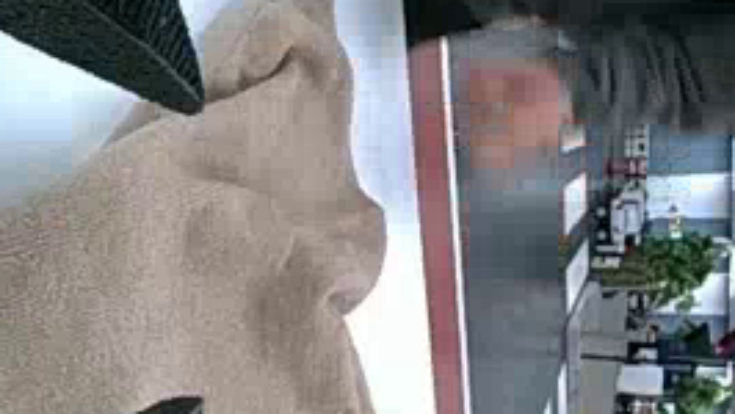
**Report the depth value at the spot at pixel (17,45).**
27.2 cm

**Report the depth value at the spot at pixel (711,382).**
925.7 cm

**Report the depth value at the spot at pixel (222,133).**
35.4 cm

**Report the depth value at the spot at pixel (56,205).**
27.3 cm

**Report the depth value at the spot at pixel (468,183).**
343.9 cm

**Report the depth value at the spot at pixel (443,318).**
303.5 cm

